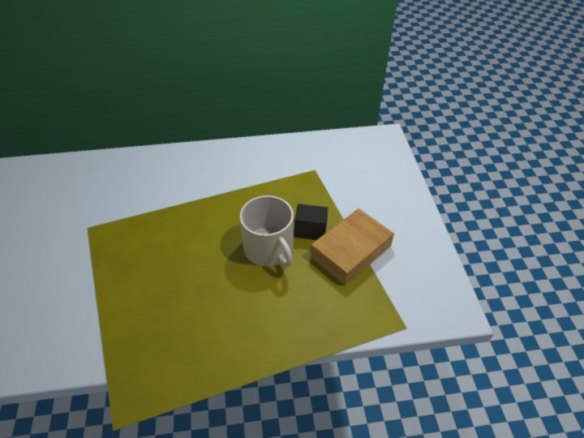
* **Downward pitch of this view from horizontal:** 49 deg
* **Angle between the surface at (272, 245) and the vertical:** 0 deg
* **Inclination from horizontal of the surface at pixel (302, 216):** 1 deg
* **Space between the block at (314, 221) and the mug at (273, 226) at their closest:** 6 mm
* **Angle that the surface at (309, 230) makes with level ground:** 90 deg
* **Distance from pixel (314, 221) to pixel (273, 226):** 89 mm
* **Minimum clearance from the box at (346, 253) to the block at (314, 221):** 9 mm
